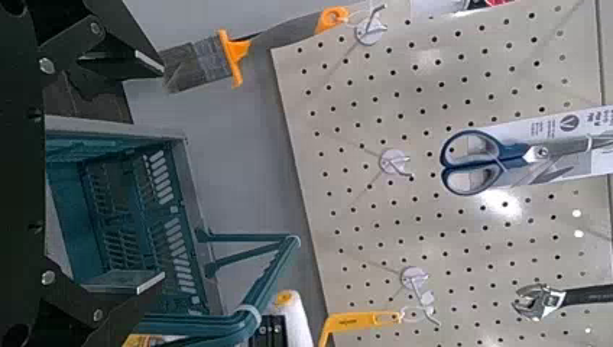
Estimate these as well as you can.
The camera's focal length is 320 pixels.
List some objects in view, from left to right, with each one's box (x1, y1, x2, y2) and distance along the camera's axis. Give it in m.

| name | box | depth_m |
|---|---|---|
| teal plastic basket | [46, 133, 299, 346] | 0.395 |
| white roll | [270, 291, 314, 347] | 0.381 |
| white pegboard | [272, 0, 613, 347] | 0.432 |
| yellow-handled tool | [318, 311, 402, 347] | 0.395 |
| metal pegboard hook | [356, 4, 387, 46] | 0.411 |
| metal pegboard hook | [379, 149, 413, 178] | 0.434 |
| metal pegboard hook | [400, 266, 442, 327] | 0.456 |
| blue-handled scissors | [441, 130, 613, 195] | 0.347 |
| adjustable wrench | [512, 283, 613, 321] | 0.351 |

